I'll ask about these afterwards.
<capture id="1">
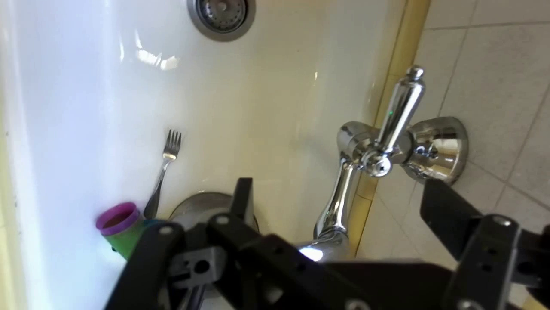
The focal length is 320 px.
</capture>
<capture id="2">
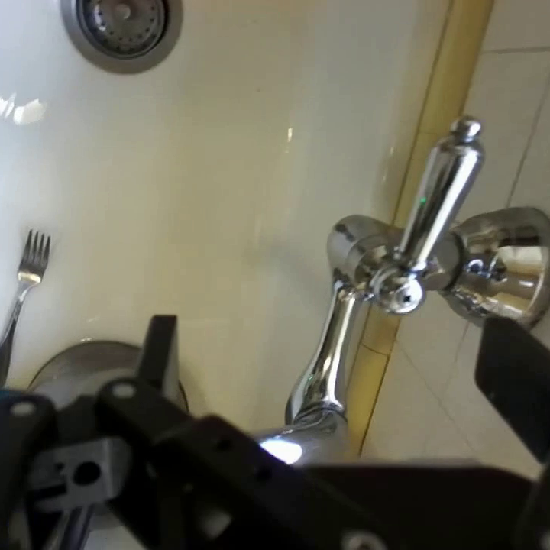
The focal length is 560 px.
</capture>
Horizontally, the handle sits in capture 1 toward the right.
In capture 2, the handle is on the right.
